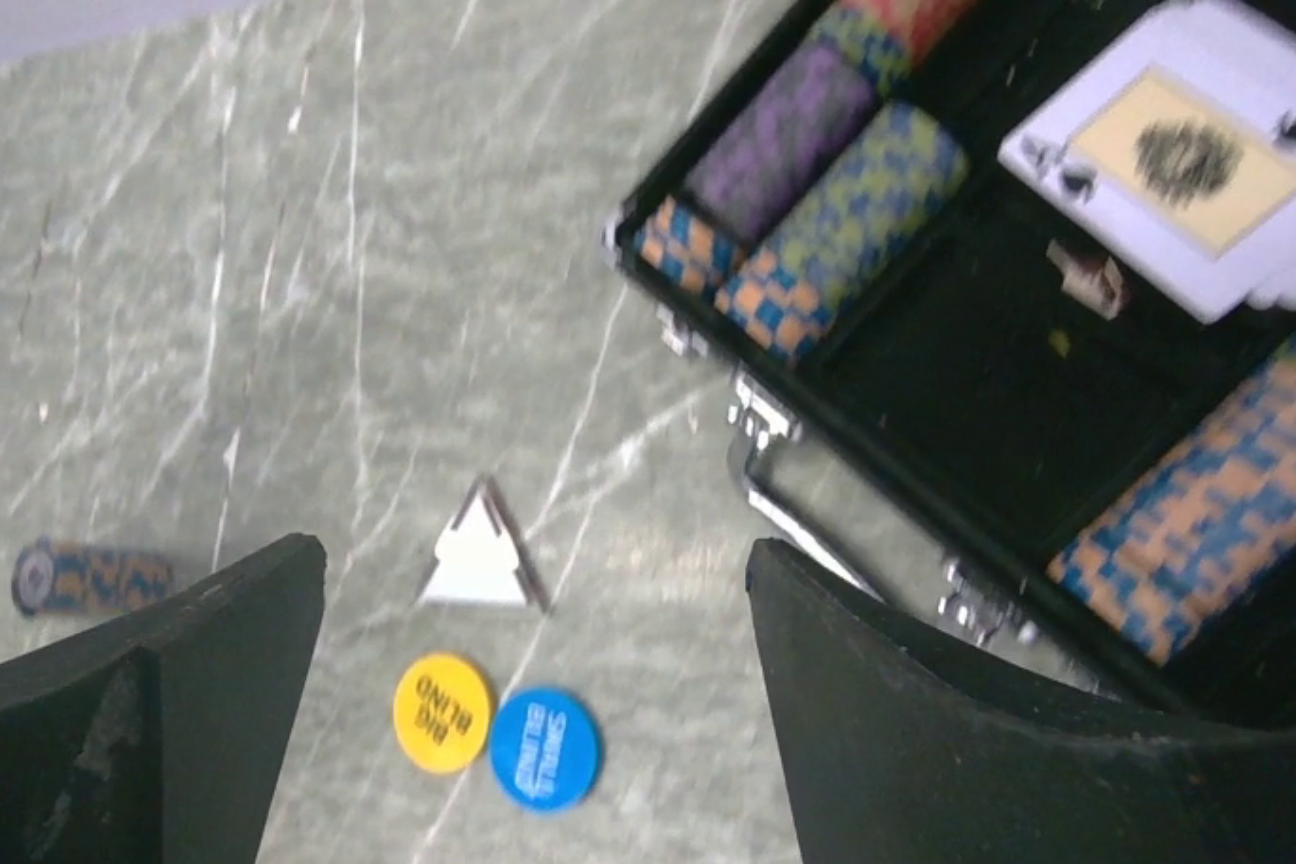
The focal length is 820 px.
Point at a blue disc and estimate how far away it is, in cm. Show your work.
Location: (545, 736)
Endpoints: (524, 690), (563, 807)
Apparent span = sqrt((563 - 524)^2 + (807 - 690)^2) = 123 px
Actual span ≈ 4.9 cm
Depth = focal length * actual span / apparent span = 820 * 4.9 / 123 = 32.7 cm
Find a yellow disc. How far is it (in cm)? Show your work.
Location: (445, 698)
Endpoints: (443, 653), (443, 772)
Apparent span = 772 - 653 = 119 px
Actual span ≈ 5.1 cm
Depth = focal length * actual span / apparent span = 820 * 5.1 / 119 = 35.1 cm
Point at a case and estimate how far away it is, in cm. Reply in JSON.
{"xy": [1001, 433], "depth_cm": 28.5}
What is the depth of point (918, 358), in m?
0.30
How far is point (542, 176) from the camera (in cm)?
39.6
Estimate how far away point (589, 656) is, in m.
0.34
